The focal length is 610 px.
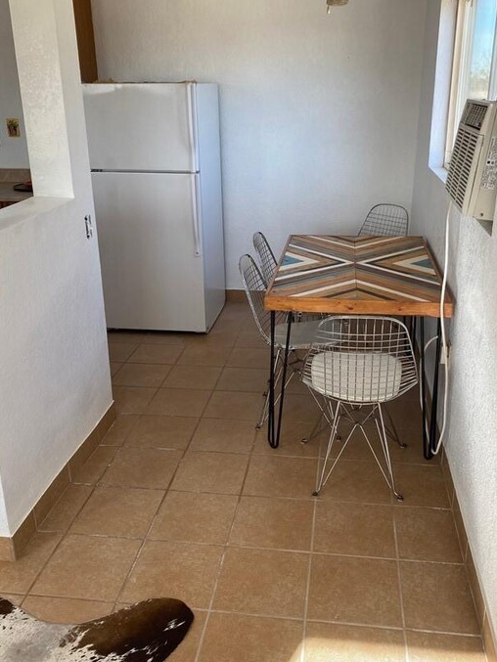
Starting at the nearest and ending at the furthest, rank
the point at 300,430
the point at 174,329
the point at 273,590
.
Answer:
the point at 273,590 < the point at 300,430 < the point at 174,329

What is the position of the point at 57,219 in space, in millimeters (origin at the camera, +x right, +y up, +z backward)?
(-777, 454, -2485)

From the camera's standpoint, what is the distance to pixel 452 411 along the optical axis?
256 cm

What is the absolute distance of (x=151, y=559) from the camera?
2.25 meters

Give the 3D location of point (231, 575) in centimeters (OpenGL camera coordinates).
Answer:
(-6, -86, -216)

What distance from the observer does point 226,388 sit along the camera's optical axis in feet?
11.6

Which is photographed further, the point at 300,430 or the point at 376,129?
the point at 376,129

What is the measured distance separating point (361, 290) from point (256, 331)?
1.84m

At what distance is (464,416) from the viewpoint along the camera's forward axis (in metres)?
2.31

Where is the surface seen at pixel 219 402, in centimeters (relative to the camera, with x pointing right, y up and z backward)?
(-16, -39, -338)

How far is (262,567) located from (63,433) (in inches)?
40.4

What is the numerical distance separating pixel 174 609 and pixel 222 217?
10.7 feet

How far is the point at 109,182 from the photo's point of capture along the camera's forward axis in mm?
4038

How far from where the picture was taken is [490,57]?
8.57 feet

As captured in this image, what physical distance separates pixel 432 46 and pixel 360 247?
1.38 meters

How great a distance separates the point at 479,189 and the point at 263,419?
67.0 inches

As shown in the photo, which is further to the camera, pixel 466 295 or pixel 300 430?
pixel 300 430

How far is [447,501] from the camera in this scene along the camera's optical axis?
2506mm

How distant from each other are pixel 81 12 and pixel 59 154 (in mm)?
2256

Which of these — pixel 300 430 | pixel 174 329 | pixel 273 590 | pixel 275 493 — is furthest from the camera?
pixel 174 329

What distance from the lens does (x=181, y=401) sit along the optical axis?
3.40m

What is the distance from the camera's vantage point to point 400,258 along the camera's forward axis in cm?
314

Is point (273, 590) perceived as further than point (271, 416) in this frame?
No
